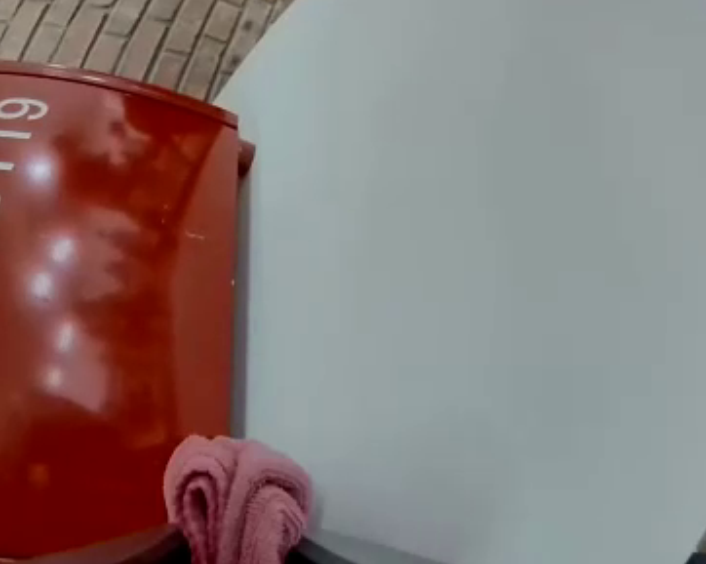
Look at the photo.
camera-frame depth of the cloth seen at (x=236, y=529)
It's roughly 2.5 inches from the lens.

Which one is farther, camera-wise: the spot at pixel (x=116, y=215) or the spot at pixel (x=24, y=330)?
The farther one is the spot at pixel (x=116, y=215).

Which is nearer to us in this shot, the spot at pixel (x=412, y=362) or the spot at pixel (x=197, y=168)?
the spot at pixel (x=412, y=362)

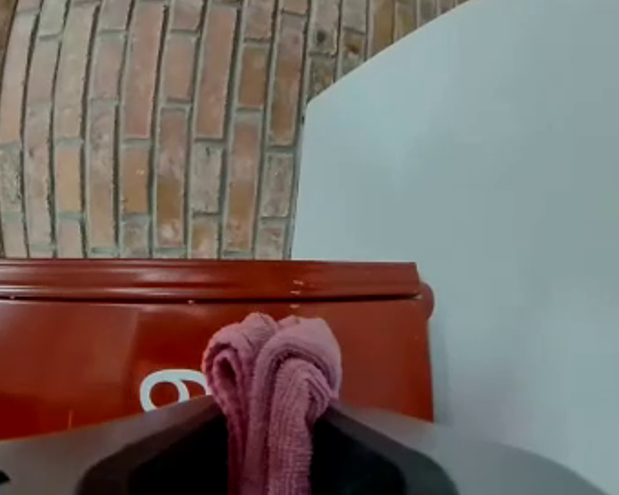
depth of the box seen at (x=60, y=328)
It's roughly 3.9 inches from the lens.

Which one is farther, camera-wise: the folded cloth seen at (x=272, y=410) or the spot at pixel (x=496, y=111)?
The farther one is the spot at pixel (x=496, y=111).

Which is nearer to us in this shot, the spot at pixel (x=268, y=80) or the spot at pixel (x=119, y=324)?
the spot at pixel (x=119, y=324)

